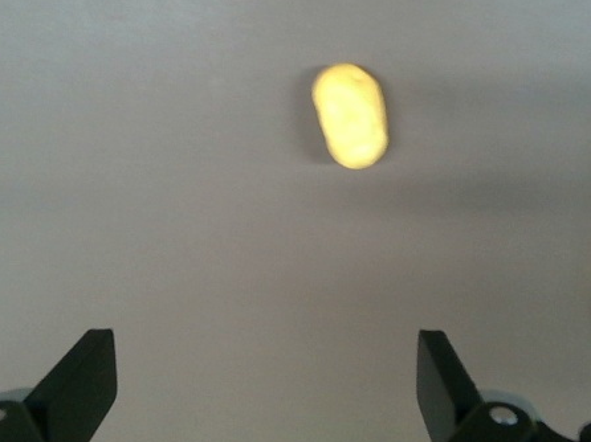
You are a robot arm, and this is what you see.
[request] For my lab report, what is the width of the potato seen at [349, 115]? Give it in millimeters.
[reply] 59
